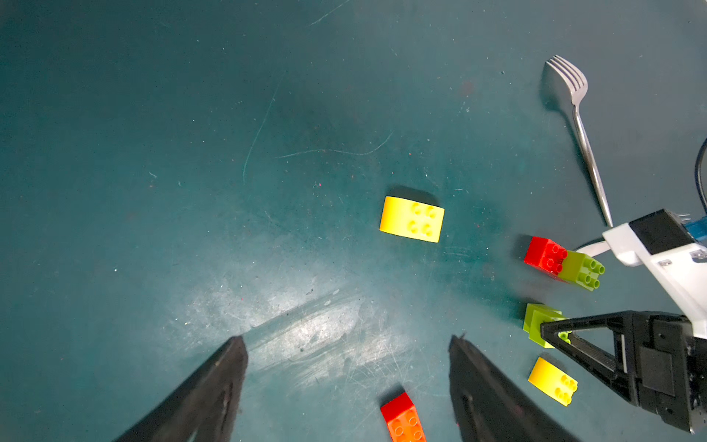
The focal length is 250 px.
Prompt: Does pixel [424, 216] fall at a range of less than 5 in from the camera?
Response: no

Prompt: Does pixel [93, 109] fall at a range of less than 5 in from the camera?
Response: no

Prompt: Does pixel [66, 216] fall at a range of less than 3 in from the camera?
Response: no

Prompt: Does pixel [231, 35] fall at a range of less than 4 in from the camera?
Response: no

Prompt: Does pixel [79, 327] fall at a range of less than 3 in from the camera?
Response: no

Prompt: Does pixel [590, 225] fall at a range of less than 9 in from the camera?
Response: no

